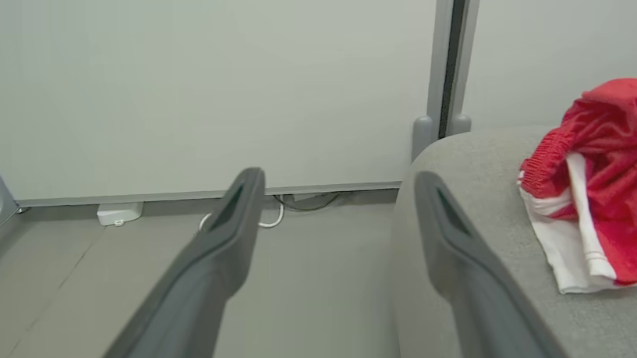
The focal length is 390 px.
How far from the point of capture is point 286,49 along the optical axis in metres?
0.69

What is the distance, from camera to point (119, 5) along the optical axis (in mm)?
652

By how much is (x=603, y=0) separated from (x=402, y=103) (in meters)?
0.40

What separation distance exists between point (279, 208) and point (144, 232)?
310mm

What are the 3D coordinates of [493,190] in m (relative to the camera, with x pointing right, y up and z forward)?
(0.175, -0.012, 0.375)

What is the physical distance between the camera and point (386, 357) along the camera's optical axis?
2.012 ft

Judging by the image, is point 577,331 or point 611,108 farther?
point 611,108

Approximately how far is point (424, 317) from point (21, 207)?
0.98 metres

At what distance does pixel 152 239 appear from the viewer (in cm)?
88.3

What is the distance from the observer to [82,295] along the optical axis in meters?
0.76

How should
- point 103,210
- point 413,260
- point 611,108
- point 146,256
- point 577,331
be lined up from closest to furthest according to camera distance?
point 577,331 → point 611,108 → point 413,260 → point 146,256 → point 103,210

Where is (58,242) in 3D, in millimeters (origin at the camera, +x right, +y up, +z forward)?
(-587, -144, 888)

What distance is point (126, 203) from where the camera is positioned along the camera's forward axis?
3.056ft

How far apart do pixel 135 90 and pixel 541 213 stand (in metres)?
0.72

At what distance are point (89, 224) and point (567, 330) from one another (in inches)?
39.04

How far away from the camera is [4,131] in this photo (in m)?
0.80

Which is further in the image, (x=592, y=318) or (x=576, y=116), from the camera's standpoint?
(x=576, y=116)

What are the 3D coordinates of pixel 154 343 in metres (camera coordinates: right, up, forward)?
(-0.027, -0.027, 0.065)

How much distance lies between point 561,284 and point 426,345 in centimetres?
12.8

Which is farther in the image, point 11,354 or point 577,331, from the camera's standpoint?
point 11,354

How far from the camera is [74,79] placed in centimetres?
73.1

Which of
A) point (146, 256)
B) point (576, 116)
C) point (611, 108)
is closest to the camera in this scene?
point (611, 108)

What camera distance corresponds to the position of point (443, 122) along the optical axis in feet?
2.58
